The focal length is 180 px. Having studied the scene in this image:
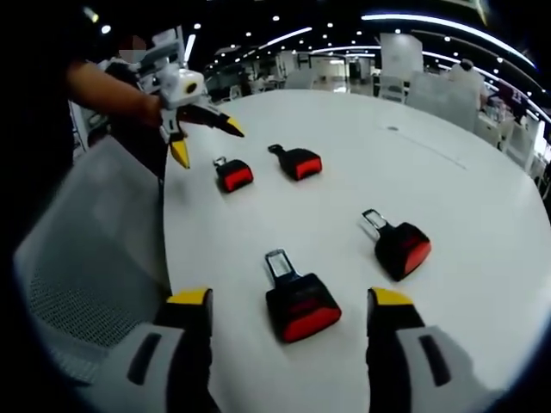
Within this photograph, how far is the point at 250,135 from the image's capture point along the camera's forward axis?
484 mm

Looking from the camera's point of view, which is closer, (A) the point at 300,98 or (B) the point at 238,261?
(B) the point at 238,261

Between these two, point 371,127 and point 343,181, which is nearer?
point 343,181

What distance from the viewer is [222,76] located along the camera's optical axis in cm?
464.5

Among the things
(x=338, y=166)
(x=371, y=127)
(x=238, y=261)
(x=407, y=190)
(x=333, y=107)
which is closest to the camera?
(x=238, y=261)

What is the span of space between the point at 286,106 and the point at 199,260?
2.664 ft

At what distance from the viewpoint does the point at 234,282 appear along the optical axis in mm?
164

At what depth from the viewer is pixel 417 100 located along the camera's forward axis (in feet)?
2.192

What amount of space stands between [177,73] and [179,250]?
28.6cm

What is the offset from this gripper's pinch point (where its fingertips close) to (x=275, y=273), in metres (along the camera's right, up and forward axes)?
(-0.009, 0.005, 0.032)

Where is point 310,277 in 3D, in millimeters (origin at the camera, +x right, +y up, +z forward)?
(22, -52, 134)

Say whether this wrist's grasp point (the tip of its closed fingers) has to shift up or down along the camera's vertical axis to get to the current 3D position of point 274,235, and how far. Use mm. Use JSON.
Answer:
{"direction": "up", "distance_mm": 34}

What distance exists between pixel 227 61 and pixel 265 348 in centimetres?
693.5

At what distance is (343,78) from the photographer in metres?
4.510

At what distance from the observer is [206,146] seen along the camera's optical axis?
487 mm

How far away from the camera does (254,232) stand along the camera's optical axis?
0.689 ft

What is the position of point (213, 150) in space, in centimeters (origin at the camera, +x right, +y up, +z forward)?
(-18.8, 16.6, 45.1)

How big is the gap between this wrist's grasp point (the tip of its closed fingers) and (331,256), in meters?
0.066

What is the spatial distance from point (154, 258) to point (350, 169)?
1.107ft

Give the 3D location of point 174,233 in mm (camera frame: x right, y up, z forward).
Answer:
(-155, -33, 228)

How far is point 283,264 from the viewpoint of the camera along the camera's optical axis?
0.166m

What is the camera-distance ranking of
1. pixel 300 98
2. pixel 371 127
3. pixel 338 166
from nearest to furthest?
pixel 338 166, pixel 371 127, pixel 300 98

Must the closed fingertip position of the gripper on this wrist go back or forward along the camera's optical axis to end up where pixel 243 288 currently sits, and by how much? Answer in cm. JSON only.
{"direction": "forward", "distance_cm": 3.3}

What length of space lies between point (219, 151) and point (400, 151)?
0.431 meters

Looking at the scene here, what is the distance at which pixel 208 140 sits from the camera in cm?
53.1

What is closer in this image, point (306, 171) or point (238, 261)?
point (238, 261)

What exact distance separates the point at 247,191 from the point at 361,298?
0.702 feet
